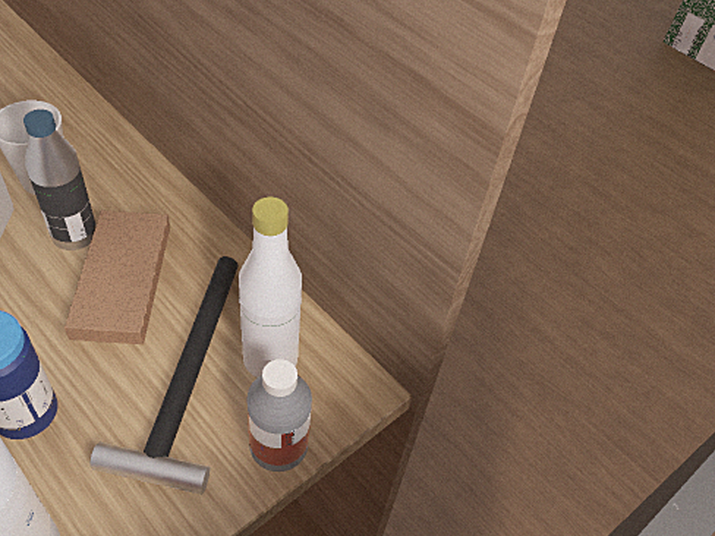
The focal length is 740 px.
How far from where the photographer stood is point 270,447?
679 millimetres

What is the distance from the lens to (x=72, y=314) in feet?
2.576

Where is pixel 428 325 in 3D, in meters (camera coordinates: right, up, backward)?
(0.066, -0.054, -0.696)

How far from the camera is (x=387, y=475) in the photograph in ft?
3.109

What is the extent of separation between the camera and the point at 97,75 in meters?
1.029

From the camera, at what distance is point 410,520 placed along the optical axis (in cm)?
132.1

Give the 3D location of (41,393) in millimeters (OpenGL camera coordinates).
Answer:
(-301, -119, -686)

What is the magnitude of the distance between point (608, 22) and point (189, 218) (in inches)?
77.00

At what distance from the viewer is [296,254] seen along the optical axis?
2.727 feet

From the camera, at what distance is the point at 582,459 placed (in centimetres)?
143.3

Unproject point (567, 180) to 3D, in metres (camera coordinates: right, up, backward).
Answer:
(0.538, 0.223, -1.936)

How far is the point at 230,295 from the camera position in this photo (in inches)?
33.53

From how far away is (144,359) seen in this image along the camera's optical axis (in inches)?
30.93
